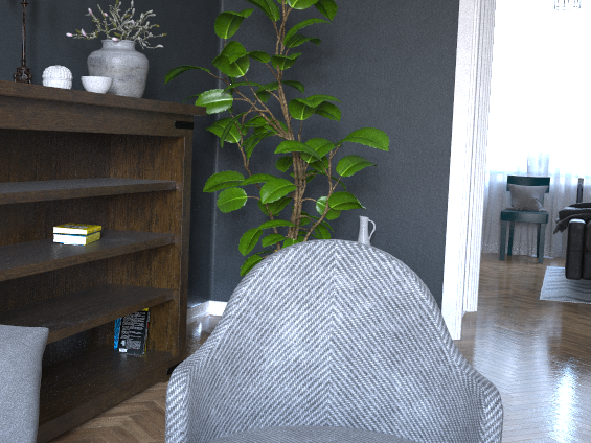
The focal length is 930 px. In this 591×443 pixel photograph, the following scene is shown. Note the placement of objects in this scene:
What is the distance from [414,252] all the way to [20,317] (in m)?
2.49

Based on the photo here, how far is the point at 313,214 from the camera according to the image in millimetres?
5284

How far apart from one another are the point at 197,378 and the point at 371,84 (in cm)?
352

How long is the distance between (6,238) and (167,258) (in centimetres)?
86

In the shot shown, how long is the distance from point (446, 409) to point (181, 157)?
2249 millimetres

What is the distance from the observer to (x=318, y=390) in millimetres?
2060

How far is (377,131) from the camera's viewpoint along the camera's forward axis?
3883 mm

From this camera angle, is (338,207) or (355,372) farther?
(338,207)

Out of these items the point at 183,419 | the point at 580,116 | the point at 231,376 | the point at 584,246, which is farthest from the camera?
the point at 580,116

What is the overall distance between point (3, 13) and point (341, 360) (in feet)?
6.61

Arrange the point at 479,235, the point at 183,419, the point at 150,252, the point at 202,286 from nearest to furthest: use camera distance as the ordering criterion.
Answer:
1. the point at 183,419
2. the point at 150,252
3. the point at 202,286
4. the point at 479,235

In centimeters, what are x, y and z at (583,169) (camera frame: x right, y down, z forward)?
(291, -52, 960)

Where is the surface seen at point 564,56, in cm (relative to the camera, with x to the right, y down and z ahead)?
(259, -159, 915)

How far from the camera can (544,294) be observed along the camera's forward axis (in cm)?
686

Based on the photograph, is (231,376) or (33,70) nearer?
(231,376)

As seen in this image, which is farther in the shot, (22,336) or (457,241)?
(457,241)

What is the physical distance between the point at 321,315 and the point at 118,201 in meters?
2.21

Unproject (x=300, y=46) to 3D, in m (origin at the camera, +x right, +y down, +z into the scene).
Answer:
(0.03, -0.99, 5.24)

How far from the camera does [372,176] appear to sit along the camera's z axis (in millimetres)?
5175

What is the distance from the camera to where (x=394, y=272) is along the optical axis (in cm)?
203

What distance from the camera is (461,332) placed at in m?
5.28

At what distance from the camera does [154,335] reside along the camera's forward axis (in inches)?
161

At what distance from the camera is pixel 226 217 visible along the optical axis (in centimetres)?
543
